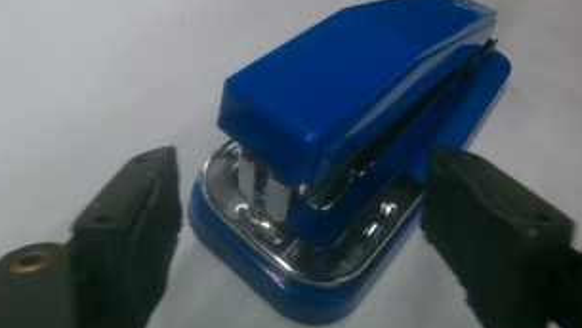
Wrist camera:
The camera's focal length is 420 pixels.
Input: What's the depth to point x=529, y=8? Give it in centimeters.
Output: 21.6 cm
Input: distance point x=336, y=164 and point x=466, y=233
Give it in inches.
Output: 1.1 in
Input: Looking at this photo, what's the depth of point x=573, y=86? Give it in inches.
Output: 7.2 in
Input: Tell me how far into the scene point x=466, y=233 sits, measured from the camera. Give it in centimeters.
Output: 8.2 cm
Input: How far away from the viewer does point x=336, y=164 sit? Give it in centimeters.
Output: 8.7 cm
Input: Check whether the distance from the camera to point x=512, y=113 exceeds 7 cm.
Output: yes
